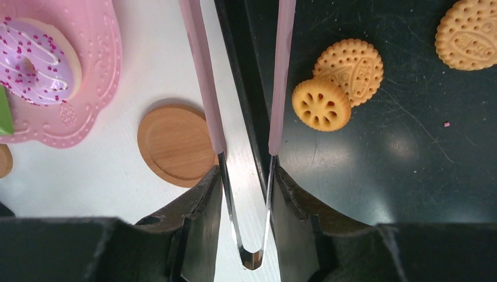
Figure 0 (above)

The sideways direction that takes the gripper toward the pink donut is left.
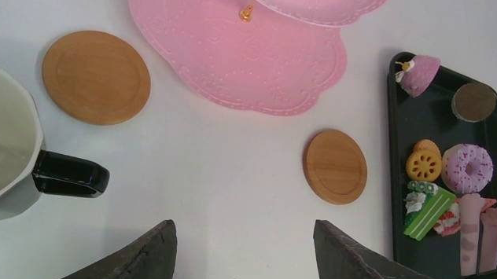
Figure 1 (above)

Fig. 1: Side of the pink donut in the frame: right.
